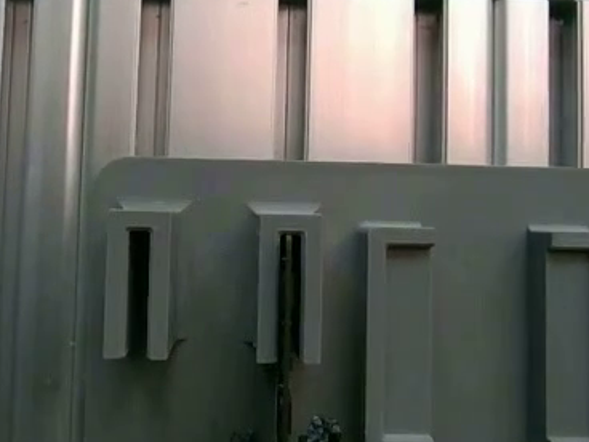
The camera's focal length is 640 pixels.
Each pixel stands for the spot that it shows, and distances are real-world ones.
The straight-line distance between the point at (72, 79) and the point at (460, 354) is 13.2 cm.
In camera coordinates, the point at (48, 402) has a depth of 17.3 cm.
The depth of the point at (469, 252) is 18.0 cm.
distance from the point at (48, 402) to the point at (80, 441) is roughly 1.4 cm
Along the camera's viewing axis, the point at (456, 21) is 18.6 cm out.
The point at (456, 21) and the point at (469, 252) sit about 6.7 cm from each other.
